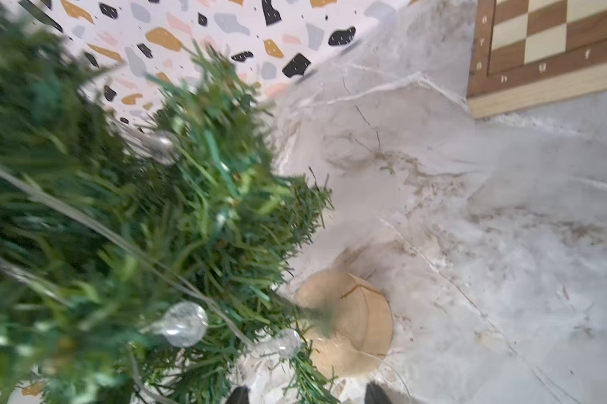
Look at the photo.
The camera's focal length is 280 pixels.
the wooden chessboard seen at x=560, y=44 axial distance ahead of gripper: 0.203 m
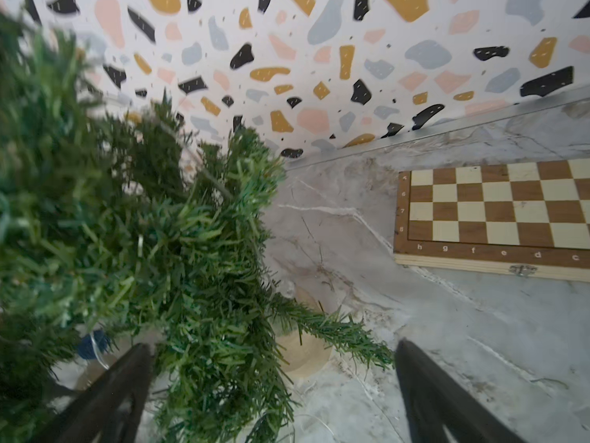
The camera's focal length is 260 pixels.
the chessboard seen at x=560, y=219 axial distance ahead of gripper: 0.172 m
